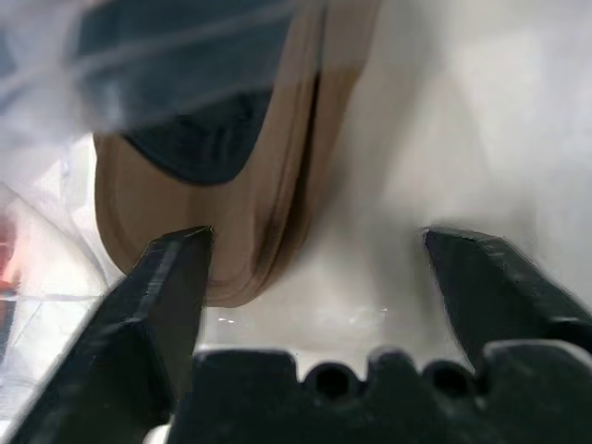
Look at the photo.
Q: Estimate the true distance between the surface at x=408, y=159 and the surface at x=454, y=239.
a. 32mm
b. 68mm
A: a. 32mm
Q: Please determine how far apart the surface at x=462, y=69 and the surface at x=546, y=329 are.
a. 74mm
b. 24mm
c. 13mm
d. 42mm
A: a. 74mm
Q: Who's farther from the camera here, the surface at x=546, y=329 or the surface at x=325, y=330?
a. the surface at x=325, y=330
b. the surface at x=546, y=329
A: a. the surface at x=325, y=330
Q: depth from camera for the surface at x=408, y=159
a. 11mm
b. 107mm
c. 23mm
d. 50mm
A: b. 107mm
